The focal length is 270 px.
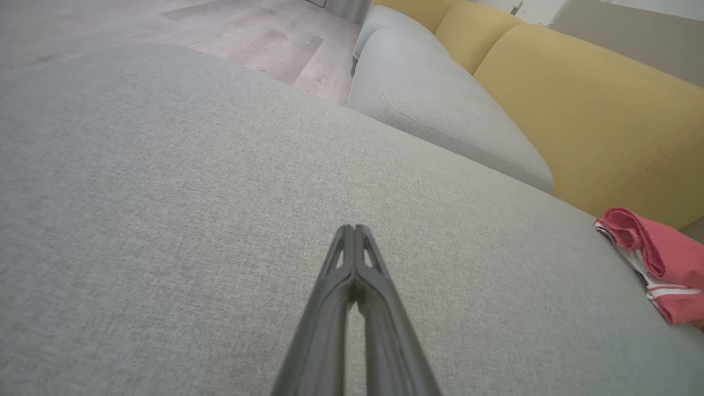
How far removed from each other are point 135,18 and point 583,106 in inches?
70.37

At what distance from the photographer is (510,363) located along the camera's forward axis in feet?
0.616

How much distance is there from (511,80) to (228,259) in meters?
1.386

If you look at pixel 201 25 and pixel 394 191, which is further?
pixel 201 25

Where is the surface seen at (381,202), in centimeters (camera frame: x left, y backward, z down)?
(-2.8, -25.0, -0.7)

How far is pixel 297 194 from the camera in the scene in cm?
21.8

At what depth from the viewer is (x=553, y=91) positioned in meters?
0.903

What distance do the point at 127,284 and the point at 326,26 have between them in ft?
9.695

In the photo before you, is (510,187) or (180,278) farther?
(510,187)

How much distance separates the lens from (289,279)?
0.167m

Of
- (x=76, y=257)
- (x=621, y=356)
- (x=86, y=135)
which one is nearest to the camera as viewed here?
(x=76, y=257)

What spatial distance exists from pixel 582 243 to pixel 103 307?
0.498 m

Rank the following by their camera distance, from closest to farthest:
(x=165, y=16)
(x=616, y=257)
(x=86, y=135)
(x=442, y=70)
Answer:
(x=86, y=135) → (x=616, y=257) → (x=442, y=70) → (x=165, y=16)

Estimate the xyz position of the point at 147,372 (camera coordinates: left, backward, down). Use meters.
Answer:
(0.093, -0.117, 0.074)

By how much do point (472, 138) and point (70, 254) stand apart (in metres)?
0.699

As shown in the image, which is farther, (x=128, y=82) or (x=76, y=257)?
(x=128, y=82)

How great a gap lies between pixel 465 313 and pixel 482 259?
0.068 metres

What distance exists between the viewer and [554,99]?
2.904 feet

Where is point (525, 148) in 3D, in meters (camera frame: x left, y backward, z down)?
(-0.488, -0.743, -0.172)

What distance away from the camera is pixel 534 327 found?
0.217m

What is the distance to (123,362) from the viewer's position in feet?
0.379

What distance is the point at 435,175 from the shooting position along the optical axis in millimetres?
330

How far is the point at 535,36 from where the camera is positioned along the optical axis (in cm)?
112.2
